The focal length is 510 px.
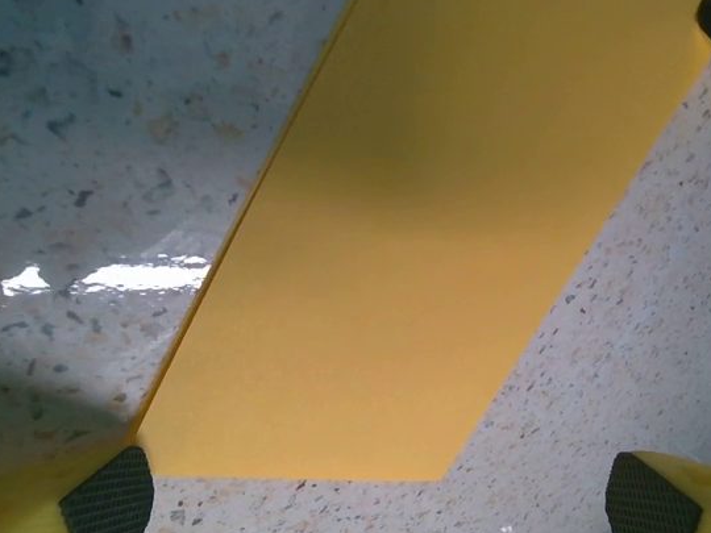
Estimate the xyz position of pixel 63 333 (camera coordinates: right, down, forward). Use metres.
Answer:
(-0.044, 0.010, 0.078)

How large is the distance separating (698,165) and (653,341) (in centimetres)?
8.4

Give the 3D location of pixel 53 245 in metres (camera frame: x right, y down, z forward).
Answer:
(-0.042, -0.003, 0.071)

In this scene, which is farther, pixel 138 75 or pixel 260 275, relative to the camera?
pixel 260 275

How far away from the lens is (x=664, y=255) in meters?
0.172

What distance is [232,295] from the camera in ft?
0.296

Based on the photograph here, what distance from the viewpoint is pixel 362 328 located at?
111 millimetres

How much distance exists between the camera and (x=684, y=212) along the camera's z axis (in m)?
0.164

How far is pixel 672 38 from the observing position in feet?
0.386

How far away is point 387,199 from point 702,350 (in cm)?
23.1

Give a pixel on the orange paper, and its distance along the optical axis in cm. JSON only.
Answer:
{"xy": [412, 246], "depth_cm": 10.7}

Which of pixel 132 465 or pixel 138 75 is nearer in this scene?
pixel 138 75

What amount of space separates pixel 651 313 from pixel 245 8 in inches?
7.25

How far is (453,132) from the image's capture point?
98 mm

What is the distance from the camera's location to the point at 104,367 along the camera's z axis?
84 mm

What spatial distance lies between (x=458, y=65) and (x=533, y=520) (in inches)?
9.01

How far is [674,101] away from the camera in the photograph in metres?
0.130

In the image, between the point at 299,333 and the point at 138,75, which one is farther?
the point at 299,333
